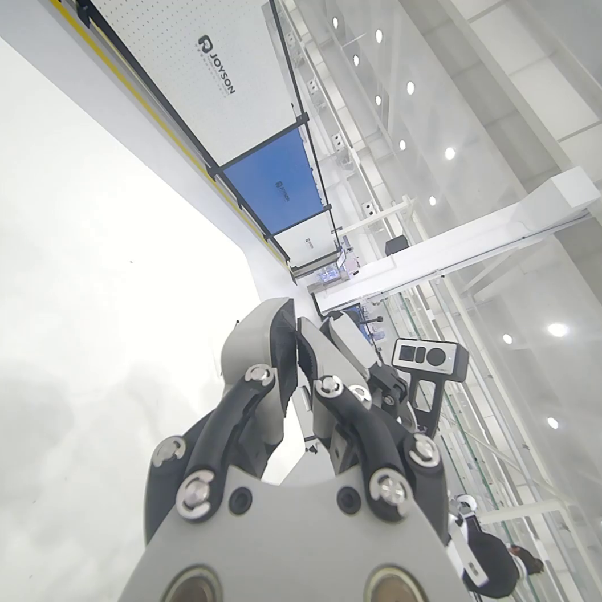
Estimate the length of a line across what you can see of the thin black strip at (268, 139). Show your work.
True span: about 79.8 cm
Opposite edges: (211, 175), (308, 115)
Apparent span = sqrt((308 - 211)^2 + (175 - 115)^2) = 114 px
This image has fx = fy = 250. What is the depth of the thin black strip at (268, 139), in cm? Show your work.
Distance = focal length * true span / apparent span = 250 * 79.8 / 114 = 175.0 cm
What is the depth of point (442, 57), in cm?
344.1
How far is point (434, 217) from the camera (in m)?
4.22
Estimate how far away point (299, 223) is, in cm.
257.7
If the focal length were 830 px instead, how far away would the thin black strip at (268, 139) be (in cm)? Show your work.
Distance = focal length * true span / apparent span = 830 * 79.8 / 114 = 581.0 cm
